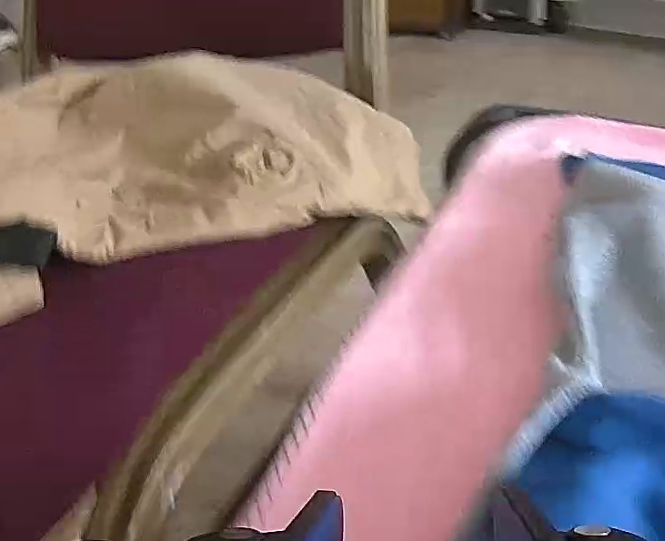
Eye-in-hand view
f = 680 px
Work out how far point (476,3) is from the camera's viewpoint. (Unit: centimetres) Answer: 221.9 centimetres
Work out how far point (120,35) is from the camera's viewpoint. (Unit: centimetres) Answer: 52.5 centimetres
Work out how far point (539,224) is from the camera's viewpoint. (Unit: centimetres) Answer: 39.7 centimetres
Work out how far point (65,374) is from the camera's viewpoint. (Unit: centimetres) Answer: 25.2 centimetres
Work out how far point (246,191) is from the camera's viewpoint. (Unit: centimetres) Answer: 33.7 centimetres
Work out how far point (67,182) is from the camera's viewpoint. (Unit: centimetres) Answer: 33.7 centimetres
